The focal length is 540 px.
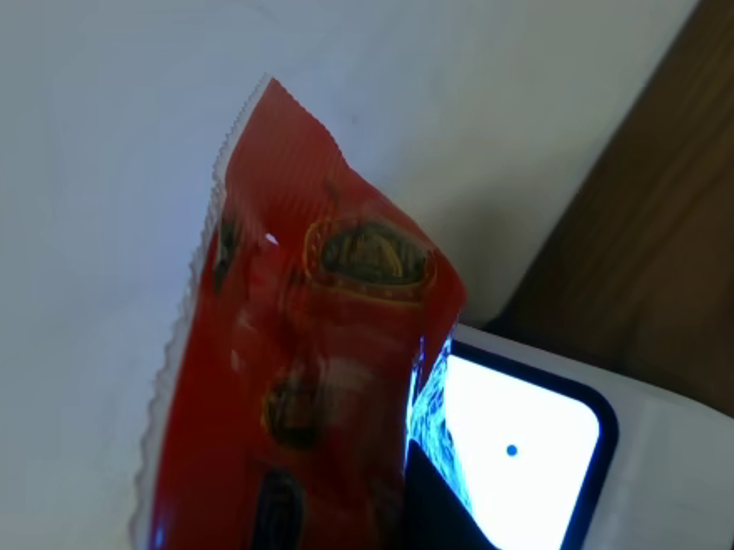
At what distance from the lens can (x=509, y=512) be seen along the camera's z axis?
0.204 meters

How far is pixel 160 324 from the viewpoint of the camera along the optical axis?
0.217m

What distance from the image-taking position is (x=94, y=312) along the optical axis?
20.1 centimetres

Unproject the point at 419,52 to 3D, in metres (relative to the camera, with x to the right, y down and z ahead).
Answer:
(0.021, -0.092, 0.228)

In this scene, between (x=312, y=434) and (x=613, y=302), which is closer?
(x=312, y=434)

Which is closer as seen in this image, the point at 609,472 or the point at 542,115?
the point at 609,472

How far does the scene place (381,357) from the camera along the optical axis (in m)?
0.082

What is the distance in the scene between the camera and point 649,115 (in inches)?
11.98

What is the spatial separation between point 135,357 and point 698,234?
260mm

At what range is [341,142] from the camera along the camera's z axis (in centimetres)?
22.7

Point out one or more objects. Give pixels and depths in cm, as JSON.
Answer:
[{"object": "scanner", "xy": [613, 479], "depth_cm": 19.0}, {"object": "red packet", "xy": [296, 364], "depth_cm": 7.8}]

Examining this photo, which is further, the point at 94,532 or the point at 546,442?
the point at 94,532

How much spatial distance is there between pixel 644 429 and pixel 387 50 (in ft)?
0.552

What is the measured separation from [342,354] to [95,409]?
18.2cm

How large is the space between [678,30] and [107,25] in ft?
0.957

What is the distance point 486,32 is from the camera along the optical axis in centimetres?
24.1

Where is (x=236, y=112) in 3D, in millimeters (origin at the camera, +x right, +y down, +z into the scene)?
(-49, -61, 200)

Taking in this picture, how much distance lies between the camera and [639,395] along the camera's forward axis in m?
0.194
